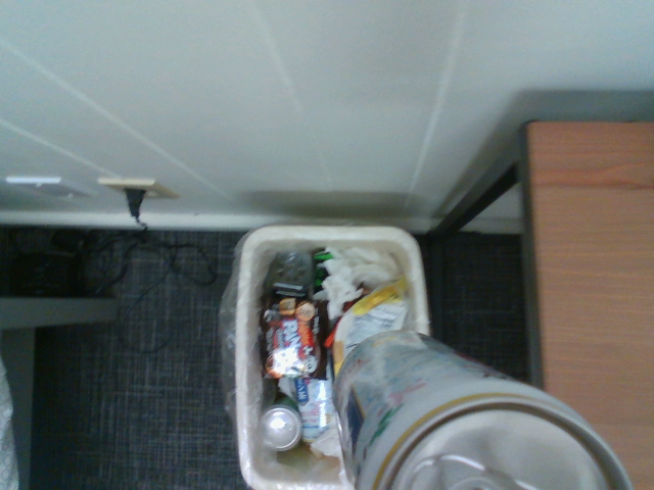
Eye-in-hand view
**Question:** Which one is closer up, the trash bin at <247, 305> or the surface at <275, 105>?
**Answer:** The surface at <275, 105>.

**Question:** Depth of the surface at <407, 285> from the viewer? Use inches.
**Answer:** Approx. 26.0 in.

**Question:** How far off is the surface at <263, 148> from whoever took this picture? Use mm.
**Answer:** Approx. 502 mm.

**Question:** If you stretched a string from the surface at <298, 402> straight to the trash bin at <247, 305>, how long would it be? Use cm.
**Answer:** Approx. 14.0 cm.

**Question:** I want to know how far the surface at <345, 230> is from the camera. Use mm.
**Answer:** Approx. 641 mm.

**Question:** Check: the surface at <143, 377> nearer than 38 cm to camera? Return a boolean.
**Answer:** False

